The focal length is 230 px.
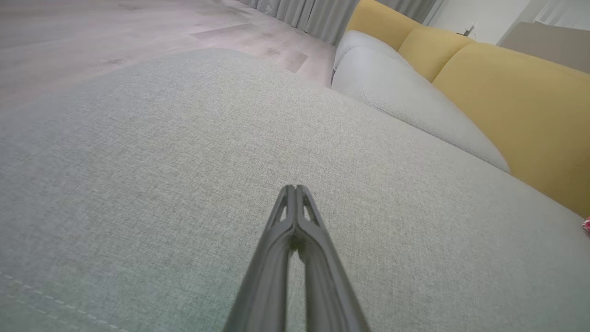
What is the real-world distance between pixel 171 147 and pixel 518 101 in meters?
1.143

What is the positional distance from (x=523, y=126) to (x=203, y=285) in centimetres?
106.5

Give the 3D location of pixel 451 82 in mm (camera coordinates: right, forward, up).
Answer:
(893, 1256, 534)

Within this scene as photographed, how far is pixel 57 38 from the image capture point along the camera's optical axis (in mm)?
875

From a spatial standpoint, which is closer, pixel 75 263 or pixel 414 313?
pixel 75 263

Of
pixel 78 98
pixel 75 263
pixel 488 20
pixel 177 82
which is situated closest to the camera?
pixel 75 263

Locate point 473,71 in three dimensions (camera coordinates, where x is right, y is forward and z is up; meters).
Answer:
(0.916, 1.117, 0.534)

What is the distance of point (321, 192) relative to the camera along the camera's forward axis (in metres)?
0.198

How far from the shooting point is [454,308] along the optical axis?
0.549 ft

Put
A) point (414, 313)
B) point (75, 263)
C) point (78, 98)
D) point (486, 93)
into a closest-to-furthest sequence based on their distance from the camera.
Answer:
point (75, 263), point (414, 313), point (78, 98), point (486, 93)

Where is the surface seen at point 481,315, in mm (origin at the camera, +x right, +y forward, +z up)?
(149, 171, -112)

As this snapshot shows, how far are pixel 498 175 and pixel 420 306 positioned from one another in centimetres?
36.9

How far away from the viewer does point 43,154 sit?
5.69 inches

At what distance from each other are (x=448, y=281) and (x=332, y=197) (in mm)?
117

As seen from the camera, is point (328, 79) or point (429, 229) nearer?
point (429, 229)

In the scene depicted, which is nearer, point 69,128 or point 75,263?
point 75,263

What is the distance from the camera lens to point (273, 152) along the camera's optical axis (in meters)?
0.213

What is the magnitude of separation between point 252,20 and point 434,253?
2.939m

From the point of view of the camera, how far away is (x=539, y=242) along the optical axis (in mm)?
266

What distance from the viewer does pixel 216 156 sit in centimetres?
18.8

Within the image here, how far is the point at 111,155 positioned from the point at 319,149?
0.180 m

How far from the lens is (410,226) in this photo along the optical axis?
0.207 m

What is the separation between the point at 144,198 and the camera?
0.476 ft
